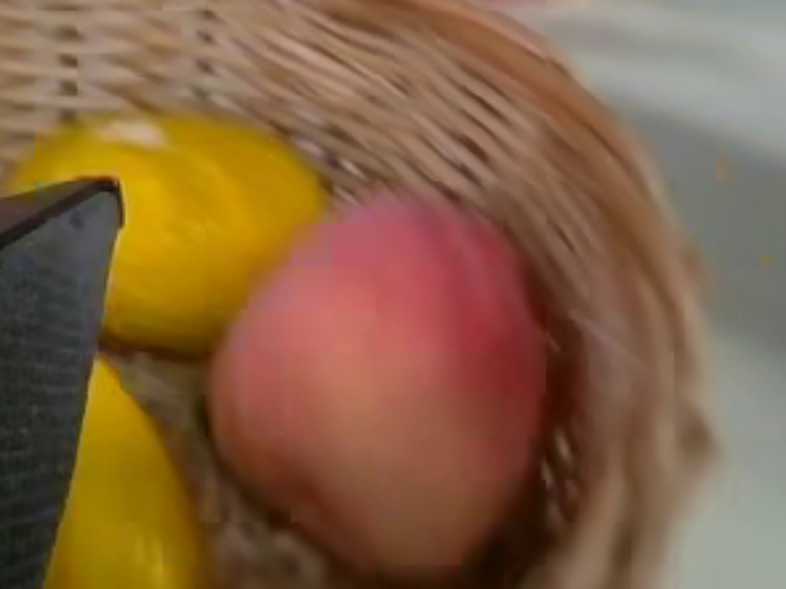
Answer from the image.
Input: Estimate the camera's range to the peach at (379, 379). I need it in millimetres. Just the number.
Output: 181
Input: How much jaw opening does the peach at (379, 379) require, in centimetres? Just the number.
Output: 5.9
